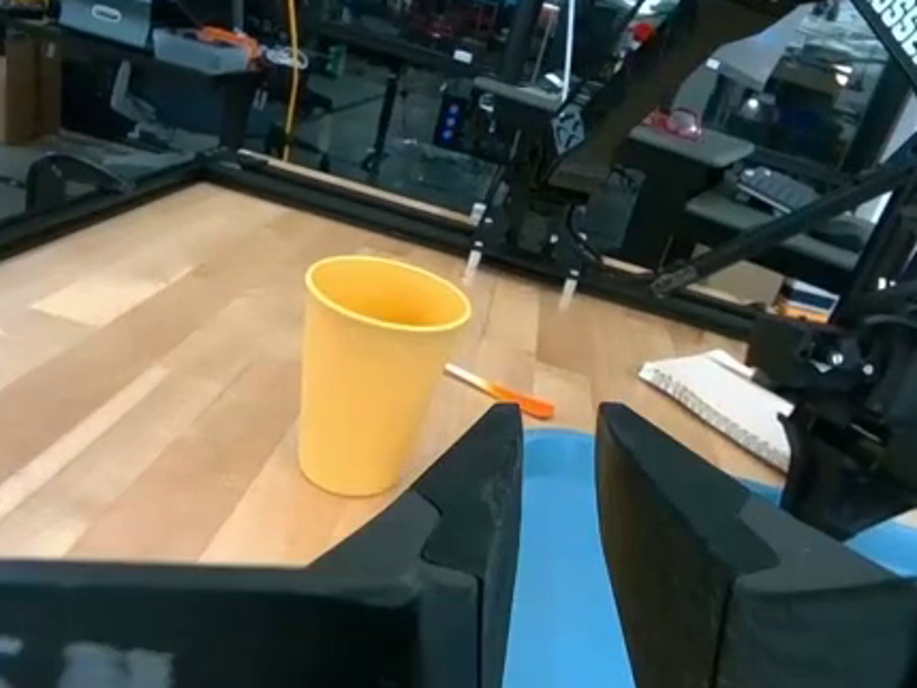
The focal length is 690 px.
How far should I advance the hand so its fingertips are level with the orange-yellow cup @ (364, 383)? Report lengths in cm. 20.8 centimeters
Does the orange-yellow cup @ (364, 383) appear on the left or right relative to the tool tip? left
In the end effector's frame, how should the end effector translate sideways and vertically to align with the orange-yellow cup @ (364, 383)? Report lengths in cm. left: 7.3 centimeters, then down: 9.2 centimeters
